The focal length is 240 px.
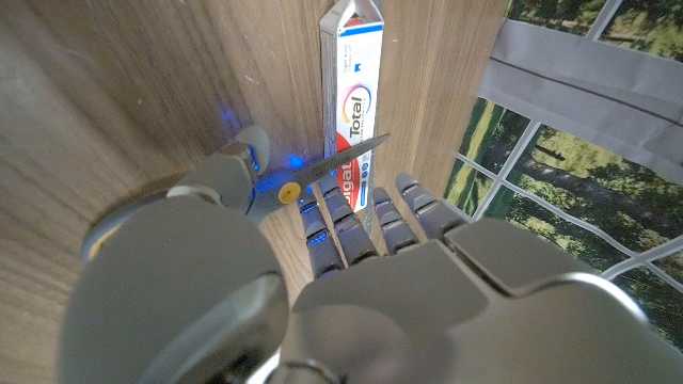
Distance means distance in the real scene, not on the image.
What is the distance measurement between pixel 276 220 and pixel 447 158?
14.34 inches

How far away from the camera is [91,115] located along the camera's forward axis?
0.324ft

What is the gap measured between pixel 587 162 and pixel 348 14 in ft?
1.310

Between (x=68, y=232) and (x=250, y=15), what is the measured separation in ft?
0.426

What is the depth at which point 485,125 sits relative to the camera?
41.3 cm

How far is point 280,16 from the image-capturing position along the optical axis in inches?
5.13

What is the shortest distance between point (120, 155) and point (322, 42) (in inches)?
4.85

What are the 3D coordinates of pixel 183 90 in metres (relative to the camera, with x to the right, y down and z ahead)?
(-0.075, -0.048, 0.116)

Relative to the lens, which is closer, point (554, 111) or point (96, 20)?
point (96, 20)

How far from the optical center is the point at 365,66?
14.8 centimetres

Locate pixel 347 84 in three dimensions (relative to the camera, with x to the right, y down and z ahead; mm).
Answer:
(7, -64, 148)

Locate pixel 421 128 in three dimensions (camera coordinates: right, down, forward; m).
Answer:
(0.112, -0.084, 0.313)

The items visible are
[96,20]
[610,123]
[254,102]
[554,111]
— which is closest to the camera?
[96,20]

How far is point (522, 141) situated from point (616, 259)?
214 millimetres

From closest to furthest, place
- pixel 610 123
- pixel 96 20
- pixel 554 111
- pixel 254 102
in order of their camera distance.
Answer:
pixel 96 20
pixel 254 102
pixel 610 123
pixel 554 111

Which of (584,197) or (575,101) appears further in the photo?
(584,197)

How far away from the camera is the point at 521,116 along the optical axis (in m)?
0.363

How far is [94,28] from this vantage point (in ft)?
0.290

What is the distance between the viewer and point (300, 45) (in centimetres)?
14.6

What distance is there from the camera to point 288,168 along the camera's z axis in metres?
0.185

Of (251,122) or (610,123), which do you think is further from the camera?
(610,123)

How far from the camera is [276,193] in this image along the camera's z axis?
15.4 cm

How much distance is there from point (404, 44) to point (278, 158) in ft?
0.491
